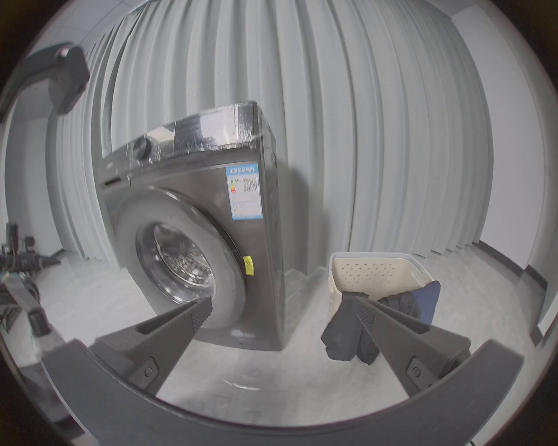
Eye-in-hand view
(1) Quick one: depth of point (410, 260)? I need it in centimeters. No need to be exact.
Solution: 51 centimeters
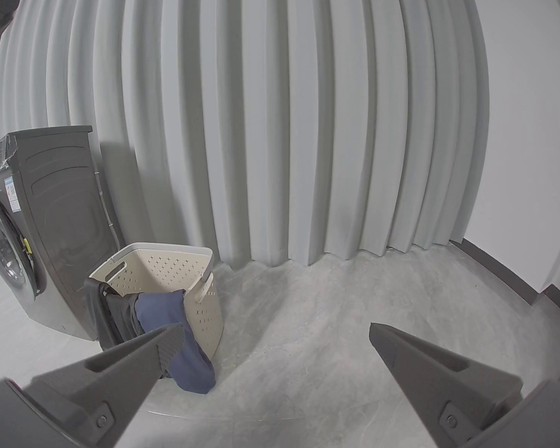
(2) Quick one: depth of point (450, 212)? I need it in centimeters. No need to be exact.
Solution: 111 centimeters
